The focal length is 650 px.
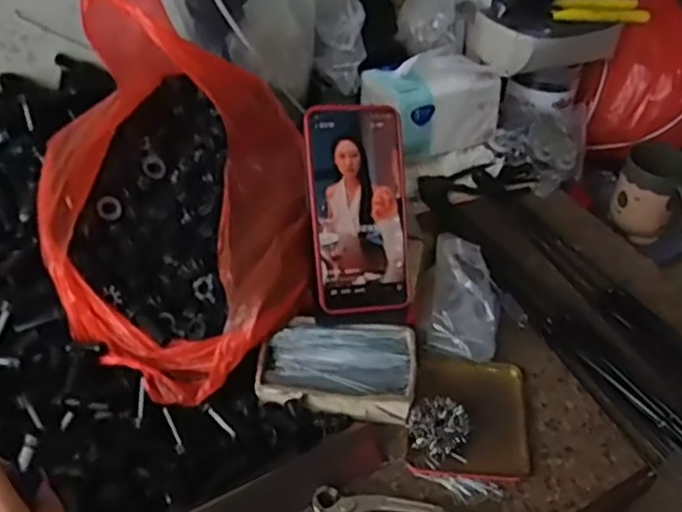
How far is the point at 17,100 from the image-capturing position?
0.72 m

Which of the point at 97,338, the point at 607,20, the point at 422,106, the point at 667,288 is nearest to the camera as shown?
the point at 97,338

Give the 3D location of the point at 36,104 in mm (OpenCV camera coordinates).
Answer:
(-294, -142, 730)

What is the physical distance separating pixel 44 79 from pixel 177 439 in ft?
1.52

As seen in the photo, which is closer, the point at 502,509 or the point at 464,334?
the point at 502,509

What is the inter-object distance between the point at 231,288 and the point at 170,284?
0.07m

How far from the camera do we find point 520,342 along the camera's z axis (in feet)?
2.08

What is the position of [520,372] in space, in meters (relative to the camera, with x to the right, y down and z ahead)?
(0.169, 0.109, 0.583)

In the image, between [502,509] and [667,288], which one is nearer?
[502,509]

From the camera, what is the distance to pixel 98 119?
22.56 inches

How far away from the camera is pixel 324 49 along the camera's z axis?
0.80m

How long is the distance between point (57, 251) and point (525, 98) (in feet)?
1.99

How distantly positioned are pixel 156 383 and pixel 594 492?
13.97 inches

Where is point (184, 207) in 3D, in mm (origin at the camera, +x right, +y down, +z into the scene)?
(-119, -34, 552)

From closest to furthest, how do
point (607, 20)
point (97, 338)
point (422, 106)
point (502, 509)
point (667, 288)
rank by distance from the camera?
point (502, 509)
point (97, 338)
point (667, 288)
point (422, 106)
point (607, 20)

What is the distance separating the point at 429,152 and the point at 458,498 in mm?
439

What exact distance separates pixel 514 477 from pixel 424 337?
0.502 feet

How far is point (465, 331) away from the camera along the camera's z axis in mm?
573

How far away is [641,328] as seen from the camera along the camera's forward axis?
0.62m

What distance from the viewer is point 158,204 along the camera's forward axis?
558 millimetres

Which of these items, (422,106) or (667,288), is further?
(422,106)

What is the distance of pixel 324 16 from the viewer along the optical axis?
2.556 ft

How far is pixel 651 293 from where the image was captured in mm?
688
